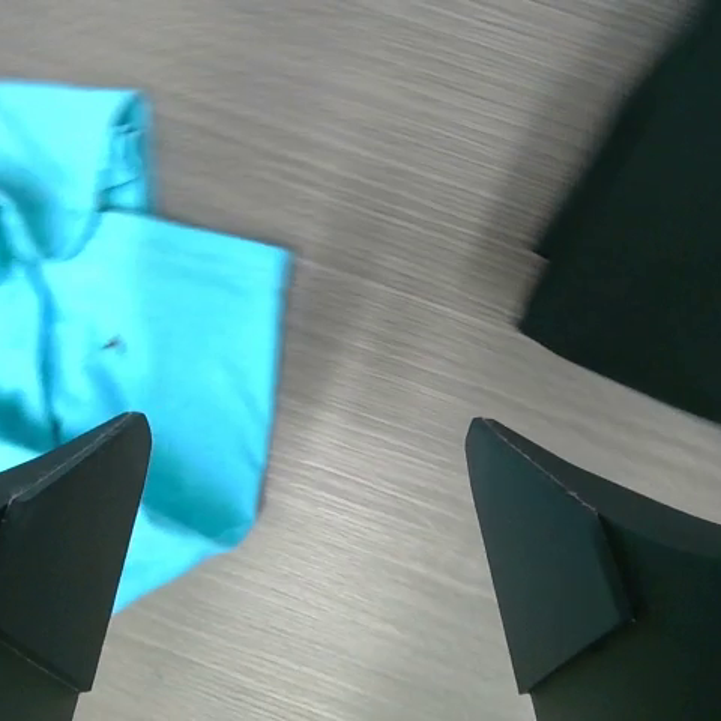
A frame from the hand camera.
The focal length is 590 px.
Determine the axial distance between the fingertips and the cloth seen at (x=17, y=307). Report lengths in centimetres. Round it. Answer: 12 centimetres or so.
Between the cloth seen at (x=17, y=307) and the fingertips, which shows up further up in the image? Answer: In the image, the cloth seen at (x=17, y=307) appears further up.
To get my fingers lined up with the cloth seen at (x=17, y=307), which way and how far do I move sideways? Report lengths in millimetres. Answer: Roughly 146 millimetres left for the cloth seen at (x=17, y=307).
